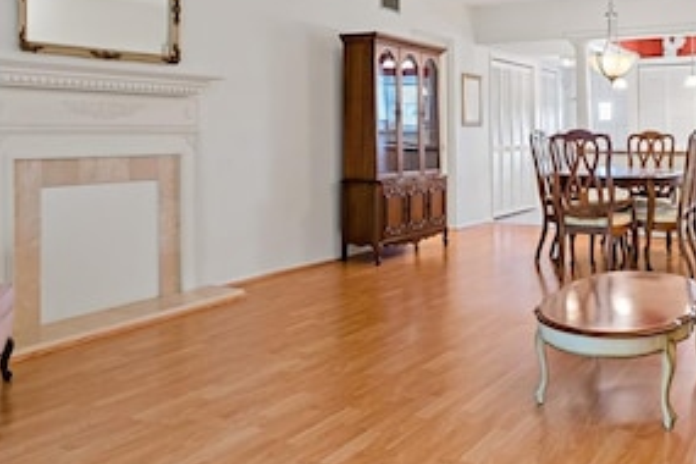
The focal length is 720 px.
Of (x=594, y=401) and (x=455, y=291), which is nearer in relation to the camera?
(x=594, y=401)

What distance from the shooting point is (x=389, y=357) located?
145 inches

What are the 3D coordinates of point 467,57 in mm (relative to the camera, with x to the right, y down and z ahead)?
(1408, -2052, 8135)

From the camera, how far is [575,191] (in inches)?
212

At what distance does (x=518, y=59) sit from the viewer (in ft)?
30.3

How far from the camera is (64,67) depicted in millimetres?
4136

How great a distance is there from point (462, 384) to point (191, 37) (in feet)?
10.2

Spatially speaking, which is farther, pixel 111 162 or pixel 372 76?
pixel 372 76

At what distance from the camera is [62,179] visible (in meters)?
4.32

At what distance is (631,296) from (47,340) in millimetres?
2935

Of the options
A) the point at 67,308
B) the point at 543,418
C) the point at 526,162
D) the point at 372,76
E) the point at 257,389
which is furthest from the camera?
the point at 526,162

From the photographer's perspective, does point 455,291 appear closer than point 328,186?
Yes

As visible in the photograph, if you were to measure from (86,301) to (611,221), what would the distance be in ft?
11.5

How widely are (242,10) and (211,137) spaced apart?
100 cm

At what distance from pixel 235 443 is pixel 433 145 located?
4.49 meters

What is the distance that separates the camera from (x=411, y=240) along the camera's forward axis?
642 cm

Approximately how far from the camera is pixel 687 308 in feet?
9.39

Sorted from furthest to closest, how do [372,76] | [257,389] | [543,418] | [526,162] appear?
1. [526,162]
2. [372,76]
3. [257,389]
4. [543,418]

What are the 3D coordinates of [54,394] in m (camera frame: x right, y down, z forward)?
(-1.23, 0.66, 3.35)

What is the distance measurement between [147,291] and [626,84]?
7.30m

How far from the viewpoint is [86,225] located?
14.7 ft

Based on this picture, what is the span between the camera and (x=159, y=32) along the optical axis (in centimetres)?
478

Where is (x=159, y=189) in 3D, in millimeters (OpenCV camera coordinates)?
(-1208, -307, 4875)
